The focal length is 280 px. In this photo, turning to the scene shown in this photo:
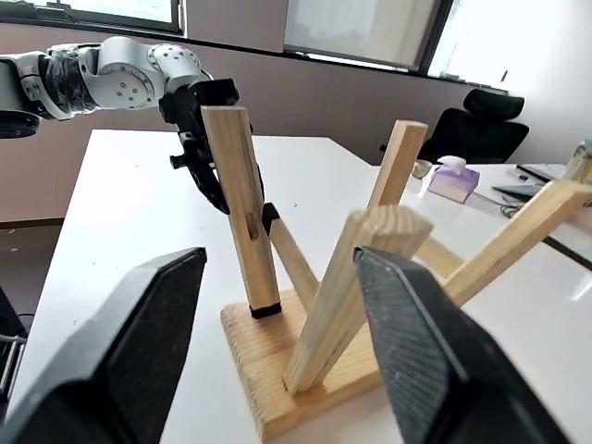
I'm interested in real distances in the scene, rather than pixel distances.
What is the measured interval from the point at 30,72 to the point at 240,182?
26.2 cm

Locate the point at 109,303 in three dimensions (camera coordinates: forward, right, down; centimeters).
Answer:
(6.3, -4.0, 1.5)

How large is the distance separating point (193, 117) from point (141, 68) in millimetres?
81

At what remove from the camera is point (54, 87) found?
29.4 centimetres

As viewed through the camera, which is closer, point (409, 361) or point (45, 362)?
point (409, 361)

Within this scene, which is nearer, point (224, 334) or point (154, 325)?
point (154, 325)

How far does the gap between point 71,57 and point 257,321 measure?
0.334m

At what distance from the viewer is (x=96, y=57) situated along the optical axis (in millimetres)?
289

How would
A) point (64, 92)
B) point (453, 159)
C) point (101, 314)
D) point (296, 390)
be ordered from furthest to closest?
1. point (453, 159)
2. point (64, 92)
3. point (296, 390)
4. point (101, 314)

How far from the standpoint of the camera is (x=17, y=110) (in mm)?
289

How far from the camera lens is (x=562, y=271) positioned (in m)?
0.457

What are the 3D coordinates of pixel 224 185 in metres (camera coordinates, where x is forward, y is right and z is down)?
(0.249, -0.059, -0.046)

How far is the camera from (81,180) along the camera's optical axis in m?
0.523

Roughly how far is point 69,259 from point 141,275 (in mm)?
385

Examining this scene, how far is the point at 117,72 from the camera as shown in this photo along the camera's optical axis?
28.4 centimetres

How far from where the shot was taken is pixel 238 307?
30.2 cm

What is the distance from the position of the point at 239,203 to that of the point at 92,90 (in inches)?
8.25

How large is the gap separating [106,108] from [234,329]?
0.280 meters

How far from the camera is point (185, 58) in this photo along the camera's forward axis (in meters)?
0.293

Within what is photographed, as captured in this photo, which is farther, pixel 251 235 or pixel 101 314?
pixel 251 235

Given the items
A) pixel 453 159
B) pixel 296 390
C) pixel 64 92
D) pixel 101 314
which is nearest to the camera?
pixel 101 314

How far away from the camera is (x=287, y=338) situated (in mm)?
275

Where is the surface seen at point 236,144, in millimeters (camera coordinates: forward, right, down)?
(238, -46, -79)
